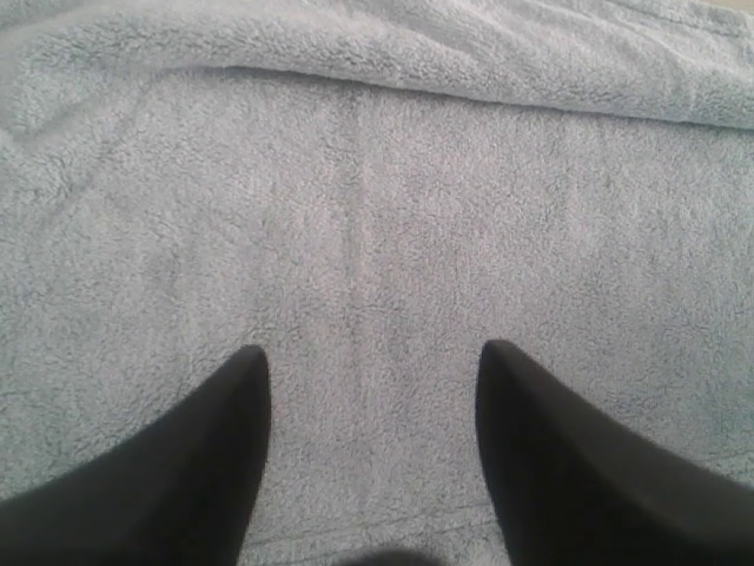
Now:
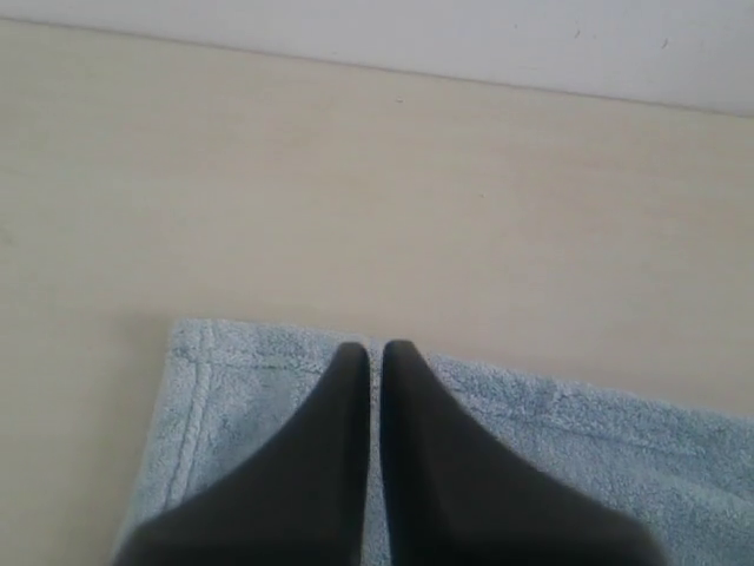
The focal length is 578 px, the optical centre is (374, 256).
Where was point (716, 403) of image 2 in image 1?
out of view
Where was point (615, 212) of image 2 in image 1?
out of view
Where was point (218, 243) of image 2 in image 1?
out of view
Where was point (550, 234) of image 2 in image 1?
out of view
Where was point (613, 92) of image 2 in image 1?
out of view
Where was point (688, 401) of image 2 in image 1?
out of view
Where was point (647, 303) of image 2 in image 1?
out of view
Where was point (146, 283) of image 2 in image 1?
out of view
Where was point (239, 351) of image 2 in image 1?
out of view
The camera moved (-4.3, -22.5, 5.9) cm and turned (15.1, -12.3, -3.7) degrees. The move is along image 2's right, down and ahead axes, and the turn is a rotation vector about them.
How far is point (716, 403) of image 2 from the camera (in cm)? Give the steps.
Match in image 1: out of view, so can't triangulate
Depth by eye ≈ 28.1 cm
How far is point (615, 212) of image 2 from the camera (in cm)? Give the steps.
Match in image 1: out of view, so can't triangulate
Depth by eye ≈ 33.4 cm
